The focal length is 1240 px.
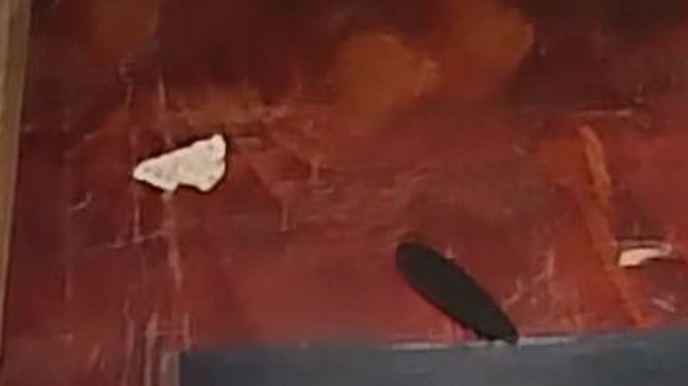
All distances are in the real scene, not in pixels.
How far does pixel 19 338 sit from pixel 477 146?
229 mm

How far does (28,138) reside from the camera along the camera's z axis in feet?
1.923

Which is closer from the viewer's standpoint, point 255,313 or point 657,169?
point 255,313

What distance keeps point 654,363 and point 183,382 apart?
7.58 inches

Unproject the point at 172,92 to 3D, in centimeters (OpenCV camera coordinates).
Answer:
(-8.4, -4.9, 60.1)

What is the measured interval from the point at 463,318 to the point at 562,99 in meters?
0.138

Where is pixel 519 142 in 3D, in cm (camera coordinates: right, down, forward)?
(8.3, -2.4, 59.4)

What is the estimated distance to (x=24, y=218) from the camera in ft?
1.801

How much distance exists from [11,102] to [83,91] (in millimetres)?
39

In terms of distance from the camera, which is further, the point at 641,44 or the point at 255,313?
the point at 641,44

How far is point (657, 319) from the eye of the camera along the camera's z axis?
21.42 inches

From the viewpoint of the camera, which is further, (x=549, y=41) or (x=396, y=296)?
(x=549, y=41)

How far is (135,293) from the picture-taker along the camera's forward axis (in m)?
0.536

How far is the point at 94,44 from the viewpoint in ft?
2.036

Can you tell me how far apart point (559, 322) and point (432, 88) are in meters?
0.139

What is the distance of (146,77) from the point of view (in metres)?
0.607

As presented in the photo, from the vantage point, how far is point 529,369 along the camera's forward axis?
0.514 metres

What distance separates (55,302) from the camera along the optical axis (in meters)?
0.527

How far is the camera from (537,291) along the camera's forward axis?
0.543 meters

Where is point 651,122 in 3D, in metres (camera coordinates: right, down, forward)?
(0.148, -0.034, 0.608)

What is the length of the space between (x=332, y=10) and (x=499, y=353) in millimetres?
216
